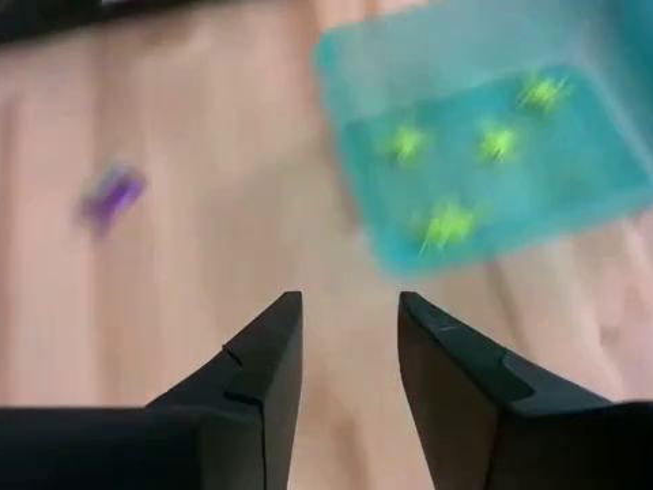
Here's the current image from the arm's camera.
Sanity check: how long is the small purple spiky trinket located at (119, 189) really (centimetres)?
4.0cm.
